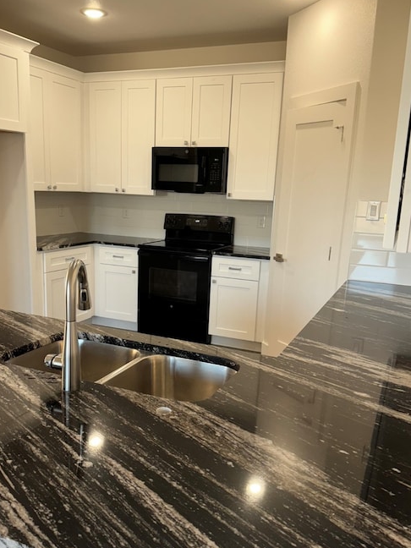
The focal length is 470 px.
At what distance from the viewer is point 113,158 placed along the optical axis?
4443 mm

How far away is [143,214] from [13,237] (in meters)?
1.48

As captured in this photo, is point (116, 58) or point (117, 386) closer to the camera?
point (117, 386)

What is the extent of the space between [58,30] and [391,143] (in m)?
2.89

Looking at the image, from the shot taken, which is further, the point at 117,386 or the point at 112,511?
the point at 117,386

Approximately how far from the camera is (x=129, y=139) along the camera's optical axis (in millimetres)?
4362

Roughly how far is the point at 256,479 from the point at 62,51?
15.5 feet

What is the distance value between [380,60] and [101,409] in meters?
2.57

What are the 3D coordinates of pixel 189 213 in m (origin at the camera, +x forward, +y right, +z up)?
(4.57, -0.16, 0.58)

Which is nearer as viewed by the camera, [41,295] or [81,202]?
[41,295]

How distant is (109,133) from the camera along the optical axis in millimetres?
4418

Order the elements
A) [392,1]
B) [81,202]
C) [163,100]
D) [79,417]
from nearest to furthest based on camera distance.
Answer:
1. [79,417]
2. [392,1]
3. [163,100]
4. [81,202]

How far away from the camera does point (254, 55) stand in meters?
4.20

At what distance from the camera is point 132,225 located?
190 inches

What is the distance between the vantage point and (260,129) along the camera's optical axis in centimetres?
391

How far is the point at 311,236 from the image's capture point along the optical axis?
129 inches

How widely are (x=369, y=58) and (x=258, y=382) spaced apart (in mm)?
2291

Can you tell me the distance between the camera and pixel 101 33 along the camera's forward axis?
13.2ft

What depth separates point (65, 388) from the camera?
3.79 feet

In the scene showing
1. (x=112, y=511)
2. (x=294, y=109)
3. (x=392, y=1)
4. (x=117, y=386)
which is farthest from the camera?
(x=294, y=109)

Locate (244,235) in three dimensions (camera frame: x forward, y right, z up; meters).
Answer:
(4.41, 0.36, 0.35)

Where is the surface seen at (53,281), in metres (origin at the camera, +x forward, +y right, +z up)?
(3.84, -1.26, -0.06)

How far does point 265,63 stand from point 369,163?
1.50 metres
